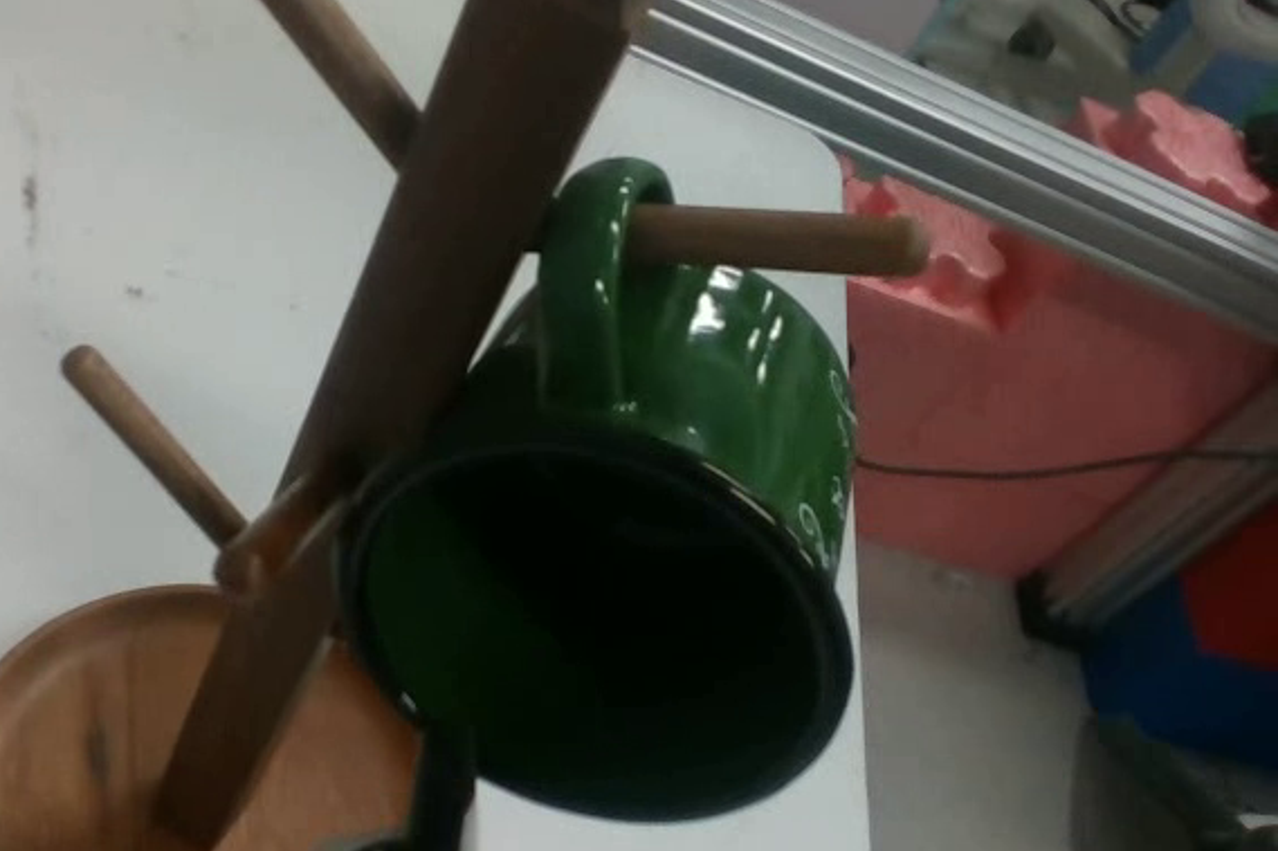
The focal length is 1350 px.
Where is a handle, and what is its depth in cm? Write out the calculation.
Position in the image: (587, 227)
Edge pixels: (560, 408), (622, 159)
Span in pixels = √((622 - 560)² + (408 - 159)²) = 257 px
True span ≈ 4.3 cm
Depth = focal length · true span / span in pixels = 1350 · 4.3 / 257 = 22.6 cm
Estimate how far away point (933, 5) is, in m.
1.138
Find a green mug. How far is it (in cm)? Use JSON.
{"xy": [587, 582], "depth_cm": 29.1}
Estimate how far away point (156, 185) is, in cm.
58.2
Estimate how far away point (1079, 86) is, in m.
2.119
